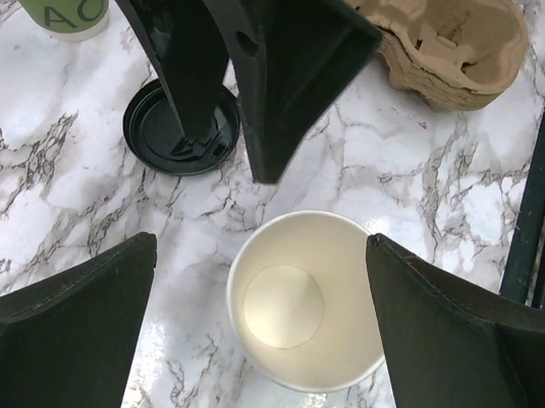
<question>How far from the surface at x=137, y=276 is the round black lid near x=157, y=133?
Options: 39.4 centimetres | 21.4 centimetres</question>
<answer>21.4 centimetres</answer>
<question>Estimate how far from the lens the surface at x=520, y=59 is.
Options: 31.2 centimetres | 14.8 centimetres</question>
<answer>31.2 centimetres</answer>
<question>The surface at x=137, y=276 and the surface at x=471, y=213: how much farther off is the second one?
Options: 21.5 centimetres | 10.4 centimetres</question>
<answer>21.5 centimetres</answer>
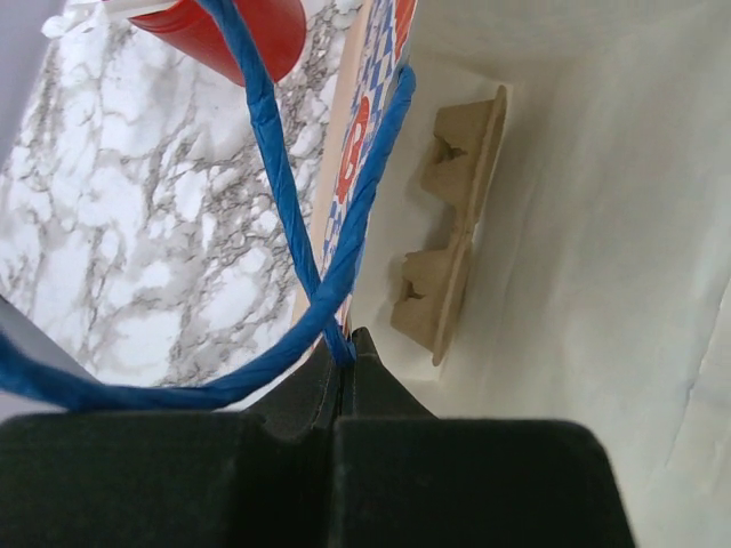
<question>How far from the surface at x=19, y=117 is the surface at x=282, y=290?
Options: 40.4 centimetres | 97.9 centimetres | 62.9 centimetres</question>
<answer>40.4 centimetres</answer>
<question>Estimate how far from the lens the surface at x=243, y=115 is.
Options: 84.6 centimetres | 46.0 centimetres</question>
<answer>46.0 centimetres</answer>
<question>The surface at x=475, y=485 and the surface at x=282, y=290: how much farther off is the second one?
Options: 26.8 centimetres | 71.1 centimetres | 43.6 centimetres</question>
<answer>43.6 centimetres</answer>
